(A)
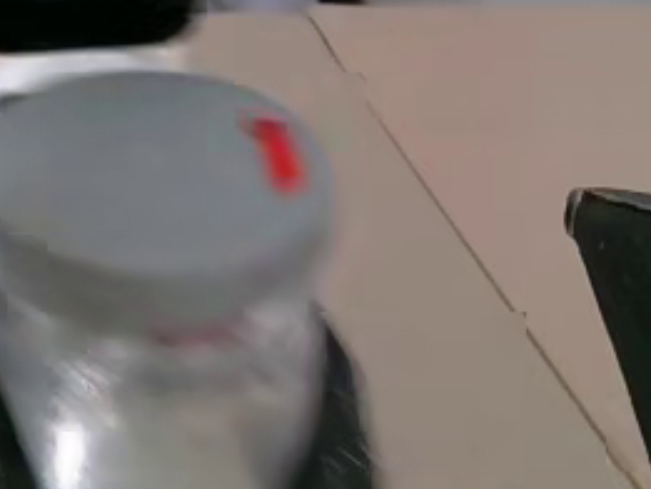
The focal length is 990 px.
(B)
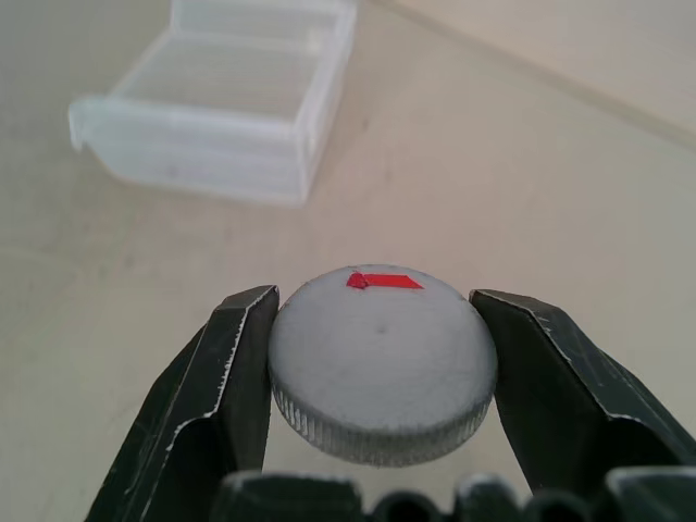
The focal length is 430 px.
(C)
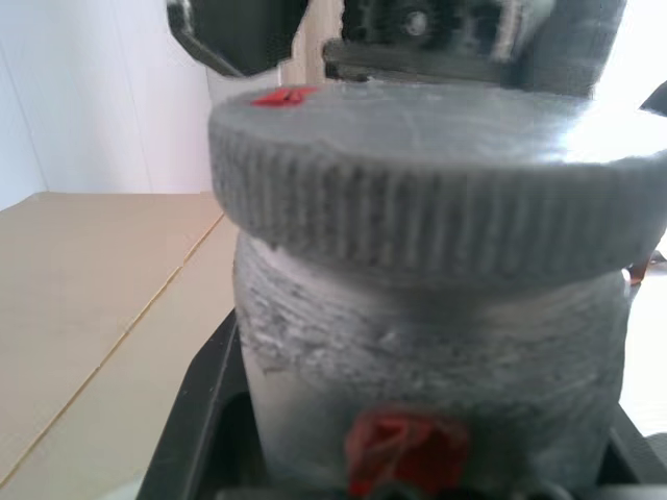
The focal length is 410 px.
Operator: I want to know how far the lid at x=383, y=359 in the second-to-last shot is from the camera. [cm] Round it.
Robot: about 8 cm
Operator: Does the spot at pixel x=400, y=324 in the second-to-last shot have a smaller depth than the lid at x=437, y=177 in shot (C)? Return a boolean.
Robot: false
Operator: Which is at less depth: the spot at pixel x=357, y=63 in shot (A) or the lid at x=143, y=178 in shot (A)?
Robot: the lid at x=143, y=178 in shot (A)
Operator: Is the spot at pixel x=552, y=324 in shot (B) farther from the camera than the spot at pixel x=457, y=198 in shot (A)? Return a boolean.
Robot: false
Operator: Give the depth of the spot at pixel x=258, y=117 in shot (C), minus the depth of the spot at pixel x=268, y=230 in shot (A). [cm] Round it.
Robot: -4 cm
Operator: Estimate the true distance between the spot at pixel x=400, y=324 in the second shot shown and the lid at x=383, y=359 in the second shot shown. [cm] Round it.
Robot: about 1 cm
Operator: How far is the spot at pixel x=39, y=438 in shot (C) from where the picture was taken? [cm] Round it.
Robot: about 28 cm
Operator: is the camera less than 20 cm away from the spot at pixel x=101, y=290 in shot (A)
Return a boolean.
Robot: true
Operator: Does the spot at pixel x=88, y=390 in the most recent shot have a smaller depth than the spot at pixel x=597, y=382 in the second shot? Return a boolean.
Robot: false
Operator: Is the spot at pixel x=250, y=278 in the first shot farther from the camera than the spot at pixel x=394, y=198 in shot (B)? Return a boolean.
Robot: false
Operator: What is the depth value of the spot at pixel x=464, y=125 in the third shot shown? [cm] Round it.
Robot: about 6 cm
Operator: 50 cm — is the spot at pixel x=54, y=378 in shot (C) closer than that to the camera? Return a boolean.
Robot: true
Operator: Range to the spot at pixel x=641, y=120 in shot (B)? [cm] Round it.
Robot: about 23 cm
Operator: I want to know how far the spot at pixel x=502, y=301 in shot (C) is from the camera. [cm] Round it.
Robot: about 5 cm
